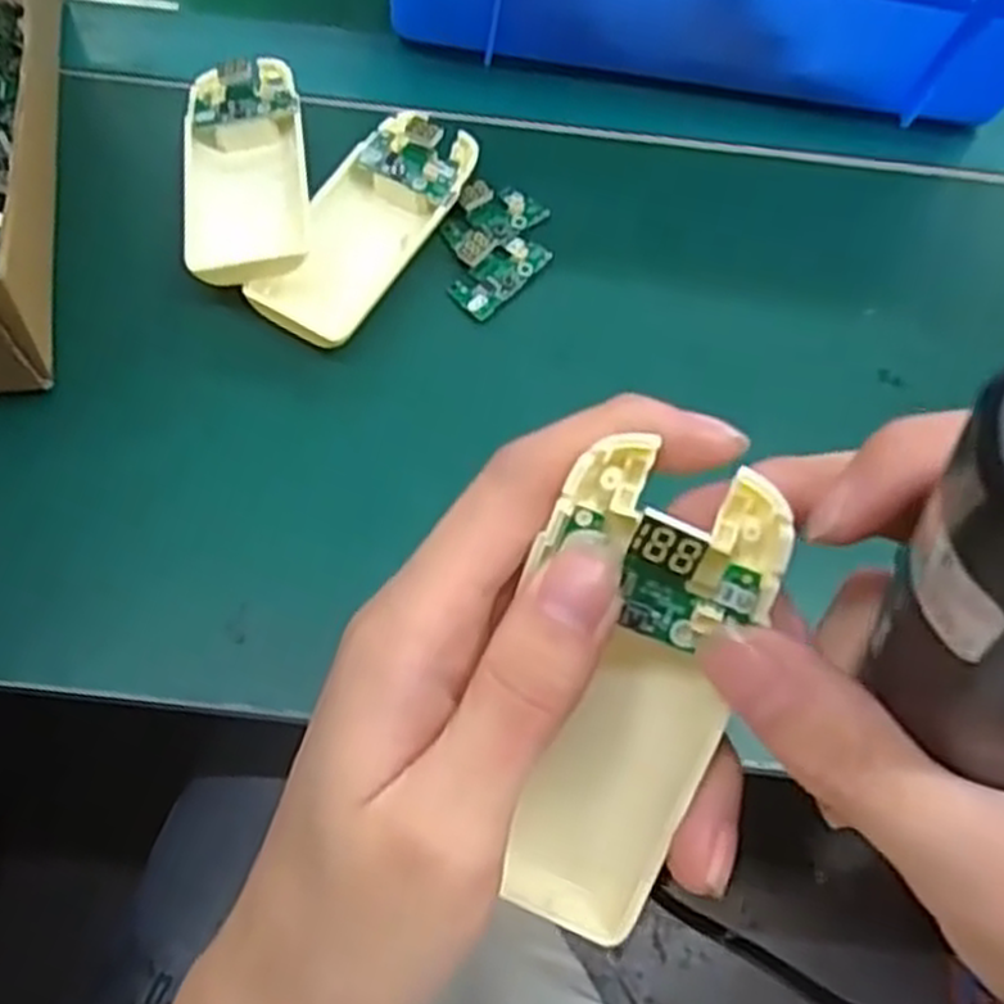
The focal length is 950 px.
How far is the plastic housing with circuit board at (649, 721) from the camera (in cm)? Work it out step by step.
Opposite edges: (744, 466), (564, 928)
Actual size ≈ 9.9 cm
Size in the image = √((744 - 564)² + (928 - 466)²) = 496 px
Distance = focal length × actual size / size in the image = 950 × 9.9 / 496 = 19.0 cm
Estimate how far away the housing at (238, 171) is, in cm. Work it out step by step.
Opposite edges: (240, 59), (240, 286)
Actual size ≈ 8.6 cm
Size in the image = 286 - 59 = 227 px
Distance = focal length × actual size / size in the image = 950 × 8.6 / 227 = 36.0 cm
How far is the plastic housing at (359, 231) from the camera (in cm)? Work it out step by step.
Opposite edges: (464, 130), (299, 337)
Actual size ≈ 10.0 cm
Size in the image = √((464 - 299)² + (337 - 130)²) = 265 px
Distance = focal length × actual size / size in the image = 950 × 10.0 / 265 = 35.8 cm
